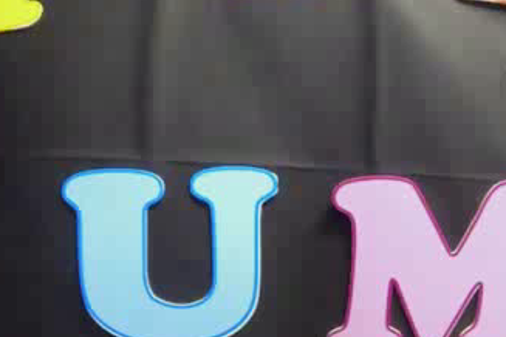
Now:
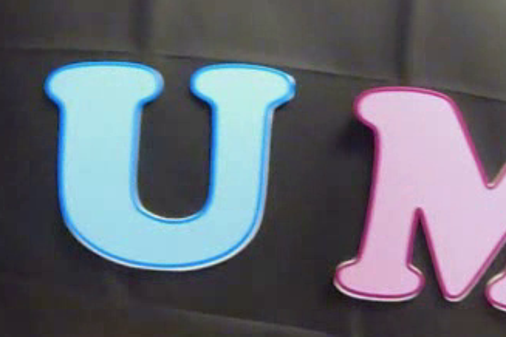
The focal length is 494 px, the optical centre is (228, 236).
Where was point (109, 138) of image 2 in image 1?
[121, 237]
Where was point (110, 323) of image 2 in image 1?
out of view
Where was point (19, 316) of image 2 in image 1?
out of view
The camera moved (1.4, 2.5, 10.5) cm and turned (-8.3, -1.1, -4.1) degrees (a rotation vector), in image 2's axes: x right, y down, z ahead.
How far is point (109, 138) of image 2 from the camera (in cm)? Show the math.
Same point in image 1: (121, 237)
Lens distortion: too large to triangulate
Depth by eye ~ 62.6 cm
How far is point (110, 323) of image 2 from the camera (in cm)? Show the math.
Same point in image 1: out of view, so can't triangulate
Depth by eye ~ 70.2 cm
